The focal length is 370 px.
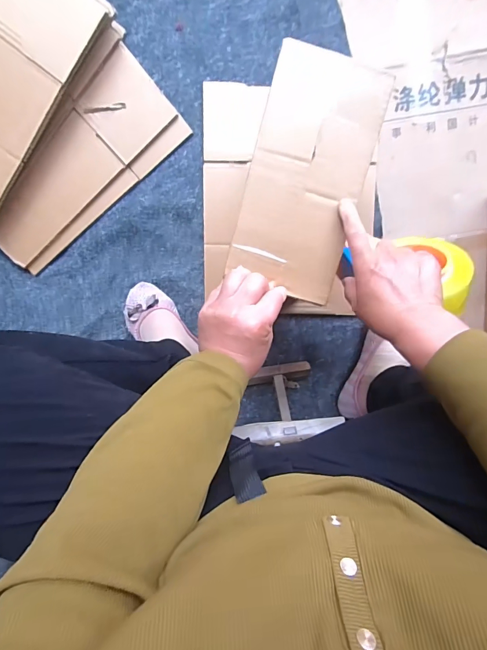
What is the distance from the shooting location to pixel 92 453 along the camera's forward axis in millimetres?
306

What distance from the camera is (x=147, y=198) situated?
2.162 feet

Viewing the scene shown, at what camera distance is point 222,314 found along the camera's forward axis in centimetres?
37.3

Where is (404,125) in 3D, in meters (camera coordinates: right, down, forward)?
(0.284, -0.350, 0.653)

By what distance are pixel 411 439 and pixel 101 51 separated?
2.367 feet

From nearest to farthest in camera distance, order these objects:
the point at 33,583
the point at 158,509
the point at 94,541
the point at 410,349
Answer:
the point at 33,583 < the point at 94,541 < the point at 158,509 < the point at 410,349

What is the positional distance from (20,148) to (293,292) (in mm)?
511

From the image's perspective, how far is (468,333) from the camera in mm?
317

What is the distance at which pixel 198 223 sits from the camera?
0.665m

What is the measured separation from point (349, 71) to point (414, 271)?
23.2 centimetres

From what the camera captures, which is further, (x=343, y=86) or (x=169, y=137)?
(x=169, y=137)

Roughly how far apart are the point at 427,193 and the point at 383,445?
1.638ft

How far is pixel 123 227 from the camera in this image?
668mm

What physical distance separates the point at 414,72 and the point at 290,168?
0.426 m

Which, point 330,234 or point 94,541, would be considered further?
point 330,234

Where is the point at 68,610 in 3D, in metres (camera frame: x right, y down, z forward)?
(-0.096, 0.157, 0.197)

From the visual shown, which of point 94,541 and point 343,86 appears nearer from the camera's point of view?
point 94,541

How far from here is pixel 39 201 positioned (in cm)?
63.4

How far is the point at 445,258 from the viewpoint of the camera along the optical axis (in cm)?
41.9

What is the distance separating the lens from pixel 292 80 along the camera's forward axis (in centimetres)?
40.5

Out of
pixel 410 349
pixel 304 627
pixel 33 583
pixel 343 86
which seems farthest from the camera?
pixel 343 86

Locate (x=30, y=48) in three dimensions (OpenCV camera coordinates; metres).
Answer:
(-0.319, -0.413, 0.572)

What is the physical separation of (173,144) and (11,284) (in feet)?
1.263
